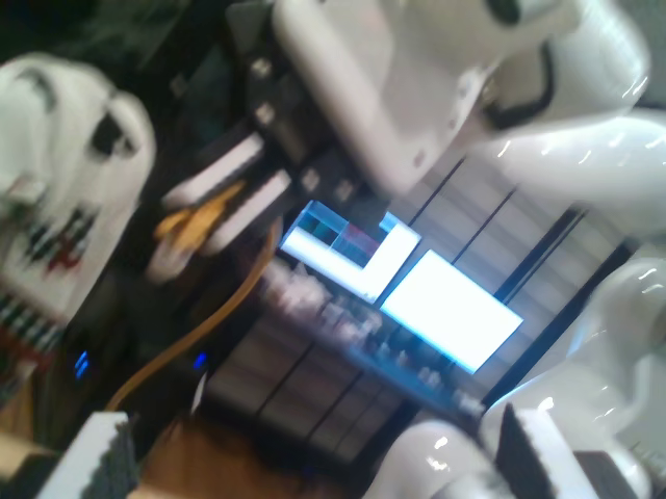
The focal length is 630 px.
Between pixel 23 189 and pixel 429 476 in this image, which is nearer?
pixel 429 476

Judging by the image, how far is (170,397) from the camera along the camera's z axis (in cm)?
173.0

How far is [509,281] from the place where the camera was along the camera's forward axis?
2650 mm

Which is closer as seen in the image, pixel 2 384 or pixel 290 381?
pixel 2 384

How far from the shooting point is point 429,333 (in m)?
2.461

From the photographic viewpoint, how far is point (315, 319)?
6.658 feet

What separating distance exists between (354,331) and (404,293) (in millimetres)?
307

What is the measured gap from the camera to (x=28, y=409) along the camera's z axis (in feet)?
6.540

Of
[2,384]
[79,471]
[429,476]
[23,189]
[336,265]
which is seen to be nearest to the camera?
[79,471]

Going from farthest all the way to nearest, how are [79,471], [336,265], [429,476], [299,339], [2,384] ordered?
[299,339], [336,265], [2,384], [429,476], [79,471]

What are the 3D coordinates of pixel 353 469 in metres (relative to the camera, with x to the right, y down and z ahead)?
(0.085, 0.961, 2.848)

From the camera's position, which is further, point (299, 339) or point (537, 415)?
point (299, 339)

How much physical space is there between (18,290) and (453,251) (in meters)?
1.819

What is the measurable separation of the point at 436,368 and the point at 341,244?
2.177 ft

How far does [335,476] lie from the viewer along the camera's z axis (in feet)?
9.340

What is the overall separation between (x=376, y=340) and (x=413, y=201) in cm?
58.0

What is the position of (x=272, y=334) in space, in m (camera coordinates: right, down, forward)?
(-0.246, 0.317, 2.514)

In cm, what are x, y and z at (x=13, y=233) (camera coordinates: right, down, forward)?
(-50.1, -3.3, 100.0)

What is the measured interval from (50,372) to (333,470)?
1336 mm

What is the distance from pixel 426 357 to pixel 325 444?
0.670m

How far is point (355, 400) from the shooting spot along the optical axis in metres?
2.716

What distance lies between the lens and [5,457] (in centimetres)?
67.7

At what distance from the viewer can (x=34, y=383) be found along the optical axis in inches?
82.12
